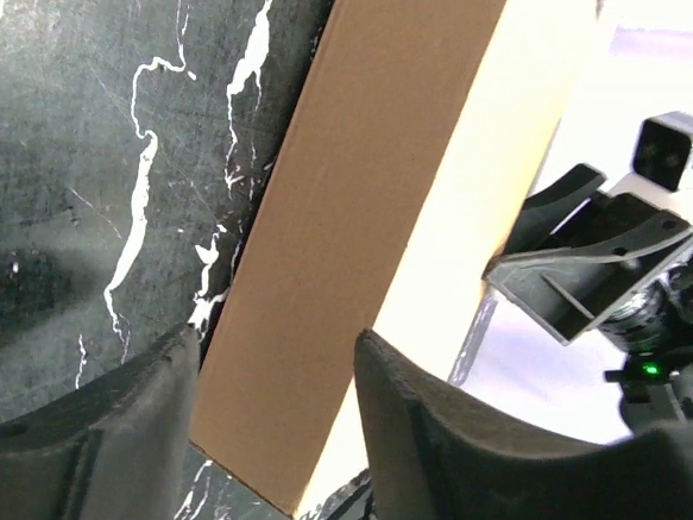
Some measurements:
Calculate the distance from the surface at (165, 502) to the surface at (193, 269).
~9.3 cm
Quick sanity check: the surface at (193, 269) more than 40 cm out from the camera?
Nope
Depth to the surface at (449, 452), please.
~6.7 cm
